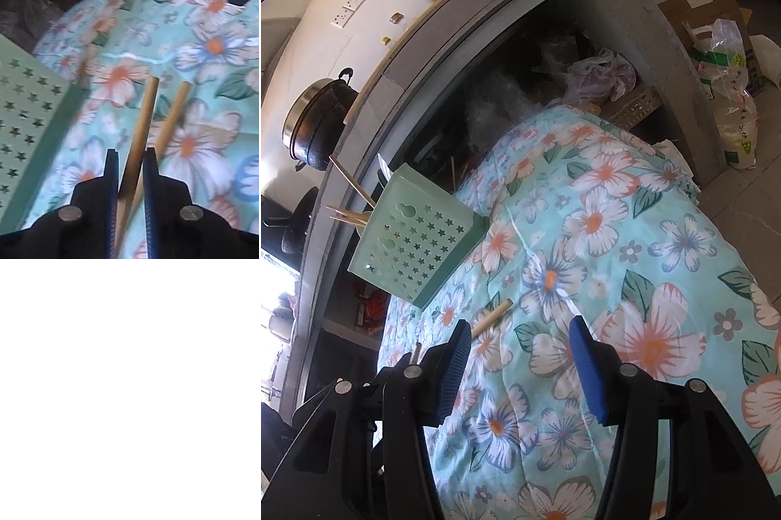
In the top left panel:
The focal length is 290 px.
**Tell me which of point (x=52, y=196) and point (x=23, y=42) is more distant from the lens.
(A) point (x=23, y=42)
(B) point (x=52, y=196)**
A

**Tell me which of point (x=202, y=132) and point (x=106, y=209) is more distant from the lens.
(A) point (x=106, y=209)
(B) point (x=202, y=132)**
B

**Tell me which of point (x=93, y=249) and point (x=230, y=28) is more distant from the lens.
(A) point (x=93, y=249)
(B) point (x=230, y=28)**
B

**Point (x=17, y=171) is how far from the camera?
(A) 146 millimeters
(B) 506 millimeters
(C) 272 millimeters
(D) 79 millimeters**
C

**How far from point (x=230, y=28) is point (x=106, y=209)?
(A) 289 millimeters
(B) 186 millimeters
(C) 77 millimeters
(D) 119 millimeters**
B

